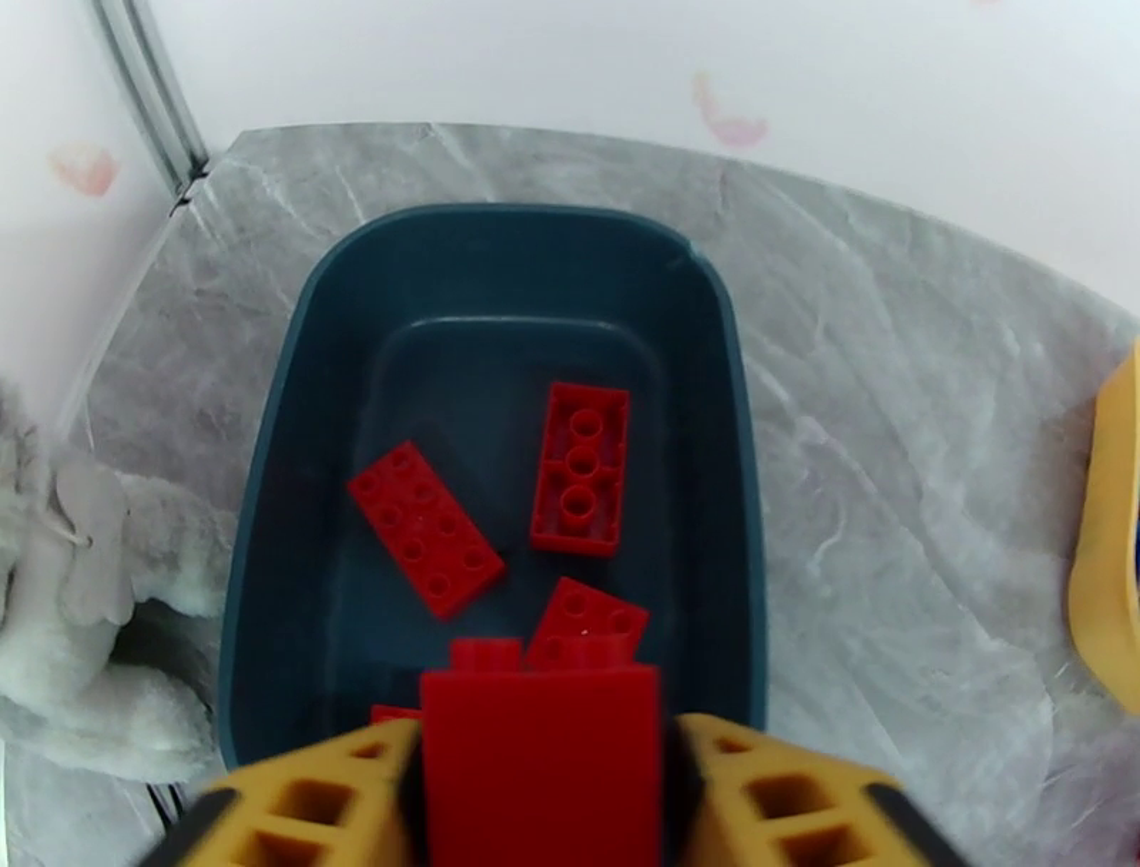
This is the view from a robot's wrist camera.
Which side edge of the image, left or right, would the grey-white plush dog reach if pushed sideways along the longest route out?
Right.
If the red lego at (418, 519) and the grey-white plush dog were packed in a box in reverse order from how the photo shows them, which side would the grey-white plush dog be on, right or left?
Right.
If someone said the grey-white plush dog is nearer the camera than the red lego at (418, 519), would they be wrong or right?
Right.
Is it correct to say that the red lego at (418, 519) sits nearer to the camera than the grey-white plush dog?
No.
